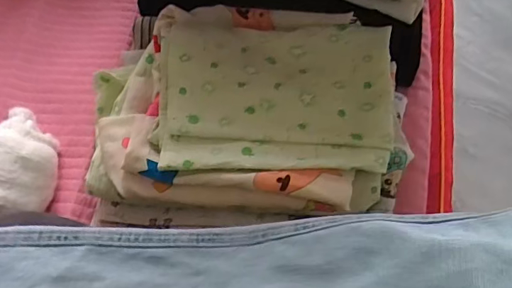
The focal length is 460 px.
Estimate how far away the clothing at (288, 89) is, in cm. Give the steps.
Opposite edges: (160, 96), (392, 98)
True size ≈ 21.5 cm
Size in the image = sqrt((392 - 160)^2 + (98 - 96)^2) = 232 px
Depth = focal length * true size / size in the image = 460 * 21.5 / 232 = 42.6 cm
